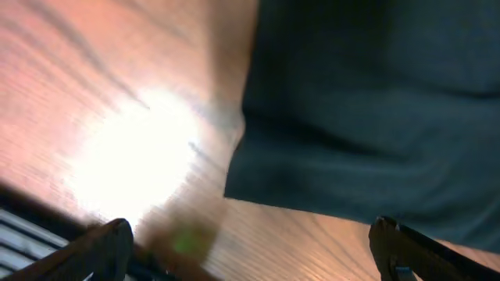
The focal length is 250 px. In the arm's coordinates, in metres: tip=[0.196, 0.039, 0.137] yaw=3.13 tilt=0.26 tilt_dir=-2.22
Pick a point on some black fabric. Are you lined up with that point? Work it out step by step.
Black fabric: at (370, 144)
Going straight down, the gripper lands at: (225, 137)
Gap right in the image ≈ 0.151 m
Gap up in the image ≈ -0.011 m
Image right, in the arm's axes = (cos(yaw), sin(yaw)) = (cos(3.13), sin(3.13)) = (-1.000, 0.012)
Image up, in the arm's axes = (-sin(yaw), cos(yaw)) = (-0.012, -1.000)
Move = gap right × image right + gap up × image up = 0.151 × (-1.000, 0.012) + (-0.011) × (-0.012, -1.000) = (-0.151, 0.013) m
New position = tip + move = (0.196, 0.039) + (-0.151, 0.013) = (0.045, 0.052) m
Distance to move = √((-0.151)² + 0.013²) = 0.152 m
Lined up (within 0.02 m)? 0.152 ≥ 0.02, so no
